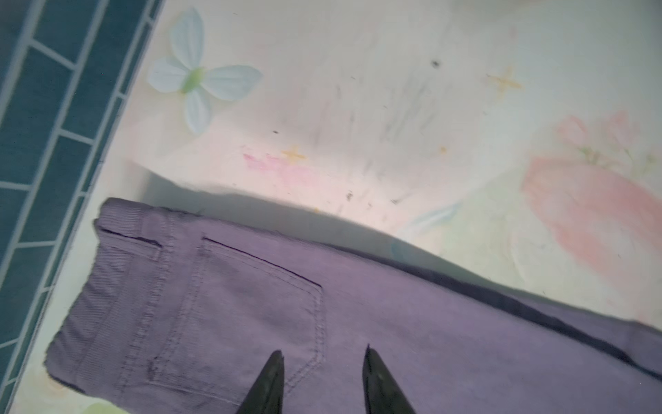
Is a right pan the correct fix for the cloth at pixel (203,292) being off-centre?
no
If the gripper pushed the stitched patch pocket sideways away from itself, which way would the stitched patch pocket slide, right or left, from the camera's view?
left
